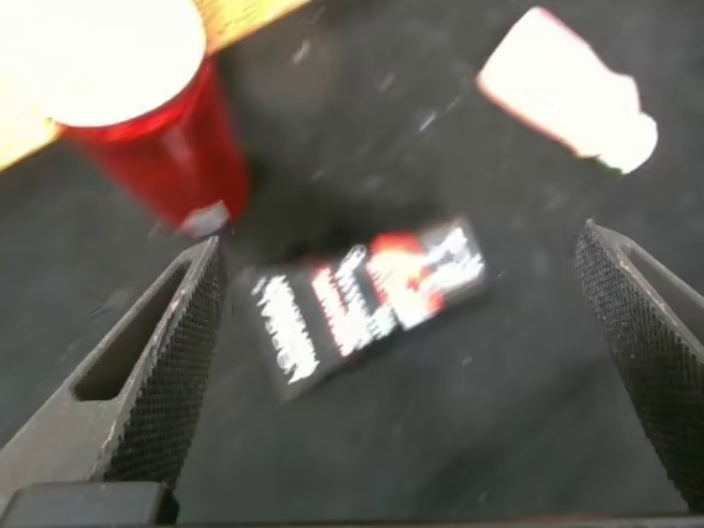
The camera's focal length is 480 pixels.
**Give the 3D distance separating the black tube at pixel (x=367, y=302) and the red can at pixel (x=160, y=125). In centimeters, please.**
14.0 centimeters.

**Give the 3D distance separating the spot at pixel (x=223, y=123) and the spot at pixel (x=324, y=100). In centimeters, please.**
12.6 centimeters.

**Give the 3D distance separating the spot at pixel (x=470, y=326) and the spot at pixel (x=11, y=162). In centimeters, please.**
28.3 centimeters.

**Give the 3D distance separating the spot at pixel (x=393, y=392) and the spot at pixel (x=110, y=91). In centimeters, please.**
20.8 centimeters.

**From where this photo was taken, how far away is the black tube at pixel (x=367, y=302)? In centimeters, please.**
25.1 centimeters.

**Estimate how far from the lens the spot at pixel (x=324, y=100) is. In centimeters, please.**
30.0 centimeters.

